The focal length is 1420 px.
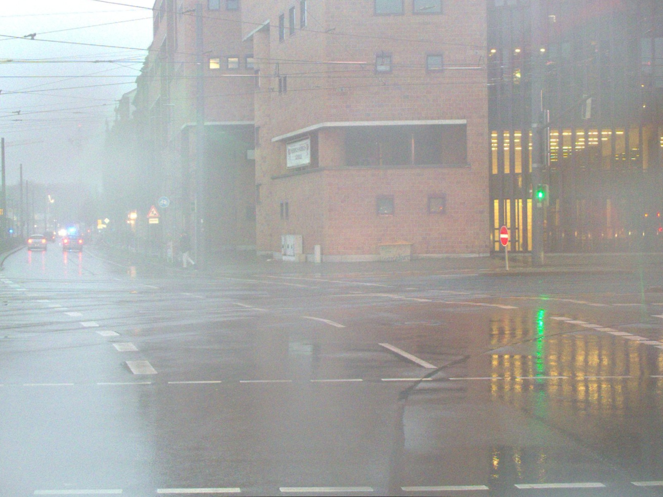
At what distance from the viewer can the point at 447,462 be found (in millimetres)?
9349

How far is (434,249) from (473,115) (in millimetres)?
6504

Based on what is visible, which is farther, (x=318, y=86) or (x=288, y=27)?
(x=288, y=27)

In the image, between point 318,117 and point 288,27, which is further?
point 288,27

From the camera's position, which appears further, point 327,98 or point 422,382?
point 327,98

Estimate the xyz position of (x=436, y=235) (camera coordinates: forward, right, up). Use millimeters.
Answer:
(66552, 4897, 607)

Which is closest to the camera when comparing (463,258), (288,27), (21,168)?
(21,168)

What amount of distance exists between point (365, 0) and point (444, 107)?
6198 millimetres

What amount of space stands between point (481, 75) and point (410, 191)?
6.30m

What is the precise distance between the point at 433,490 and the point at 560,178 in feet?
191

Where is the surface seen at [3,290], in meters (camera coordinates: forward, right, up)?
(57.33, -13.24, -1.67)

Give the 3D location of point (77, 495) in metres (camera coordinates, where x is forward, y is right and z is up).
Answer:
(7.93, -1.42, -1.37)

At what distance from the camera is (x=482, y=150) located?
218ft

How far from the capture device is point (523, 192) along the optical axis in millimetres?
66492

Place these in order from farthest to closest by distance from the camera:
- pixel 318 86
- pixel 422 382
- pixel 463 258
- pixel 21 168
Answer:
pixel 318 86, pixel 463 258, pixel 21 168, pixel 422 382

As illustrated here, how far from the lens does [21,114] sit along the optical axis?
57.1 metres

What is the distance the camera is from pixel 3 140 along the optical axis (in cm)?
5704

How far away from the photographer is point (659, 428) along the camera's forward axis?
42.2 m

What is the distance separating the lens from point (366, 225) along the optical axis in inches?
2628

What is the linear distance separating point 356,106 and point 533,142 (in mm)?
8453

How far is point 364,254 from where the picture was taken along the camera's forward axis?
6681 centimetres

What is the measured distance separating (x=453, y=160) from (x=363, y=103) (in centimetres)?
570

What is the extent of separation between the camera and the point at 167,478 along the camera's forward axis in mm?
8605
